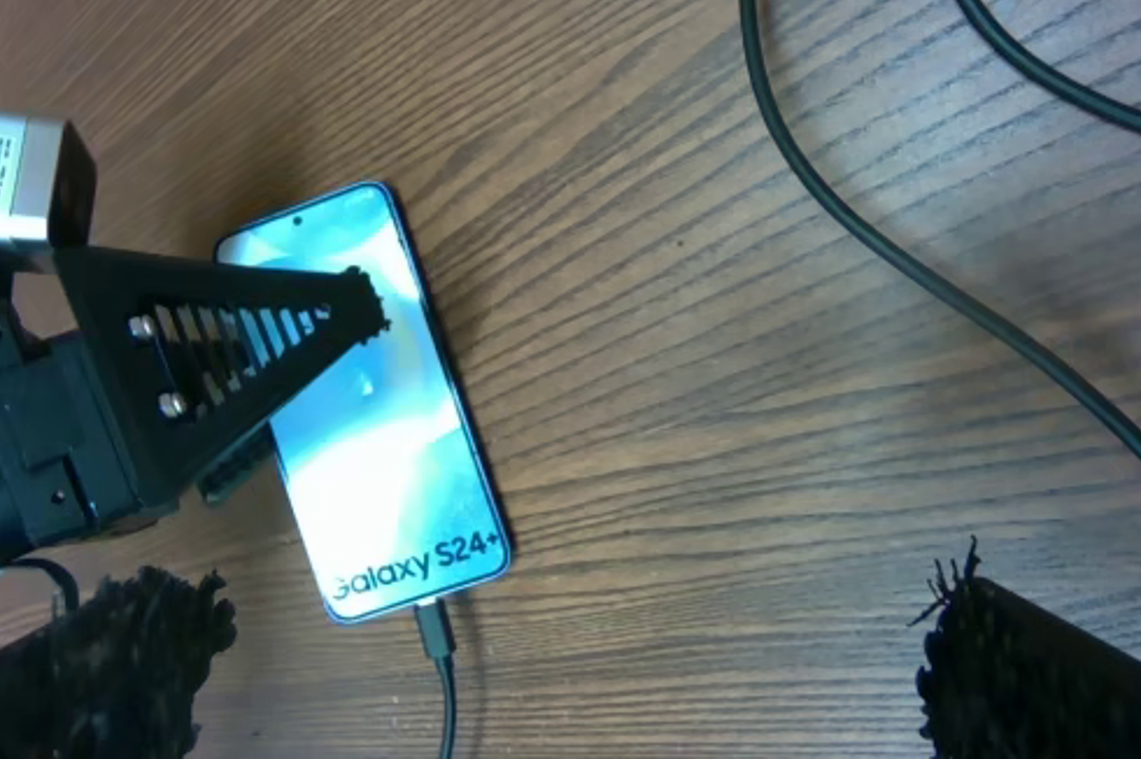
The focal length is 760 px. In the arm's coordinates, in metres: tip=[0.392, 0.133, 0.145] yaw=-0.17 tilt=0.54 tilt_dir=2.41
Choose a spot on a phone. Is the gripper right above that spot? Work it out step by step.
Phone: at (385, 471)
Going straight down, the gripper lands at: (809, 384)
Error right in the picture ≈ -0.153 m
Error up in the picture ≈ -0.048 m
Picture right, in the arm's axes = (cos(yaw), sin(yaw)) = (cos(-0.17), sin(-0.17)) = (0.986, -0.169)
Picture up, in the arm's axes = (-sin(yaw), cos(yaw)) = (0.169, 0.986)
Move = error right × picture right + error up × picture up = -0.153 × (0.986, -0.169) + (-0.048) × (0.169, 0.986) = (-0.159, -0.021) m
Goal = tip + move = (0.392, 0.133) + (-0.159, -0.021) = (0.233, 0.112) m
Length of the move = √((-0.159)² + (-0.021)²) = 0.160 m
Lined up (within 0.02 m)? 0.160 ≥ 0.02, so no
